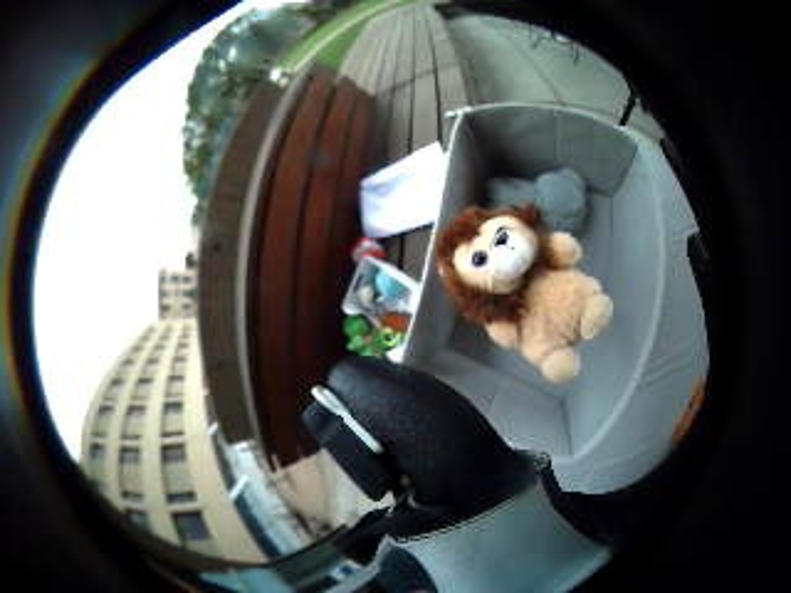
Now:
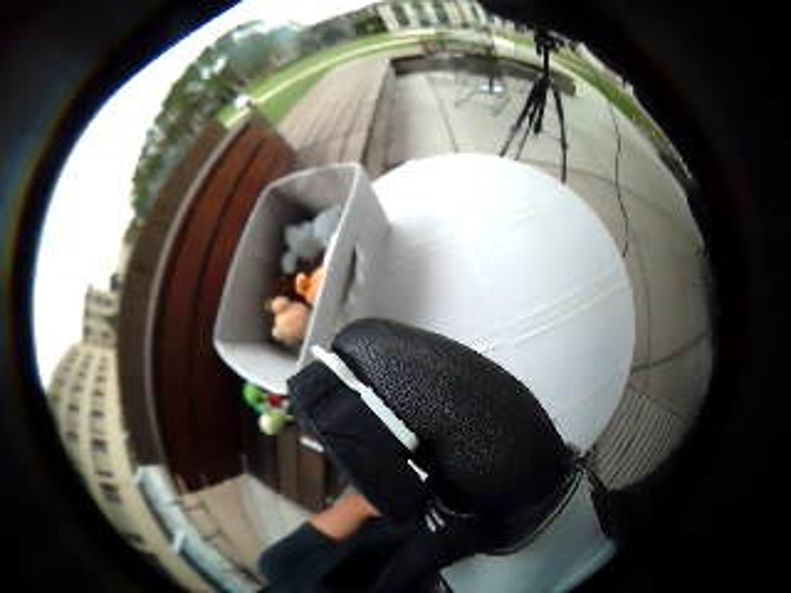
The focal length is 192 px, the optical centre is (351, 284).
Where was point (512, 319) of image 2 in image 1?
out of view
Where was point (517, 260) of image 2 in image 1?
out of view
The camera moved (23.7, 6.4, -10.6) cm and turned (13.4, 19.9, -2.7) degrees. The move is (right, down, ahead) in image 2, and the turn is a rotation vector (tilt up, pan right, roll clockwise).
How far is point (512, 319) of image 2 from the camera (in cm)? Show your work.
Match in image 1: out of view, so can't triangulate
Estimated depth: about 25.5 cm
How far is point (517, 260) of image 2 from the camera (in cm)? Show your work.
Match in image 1: out of view, so can't triangulate
Estimated depth: about 26.9 cm
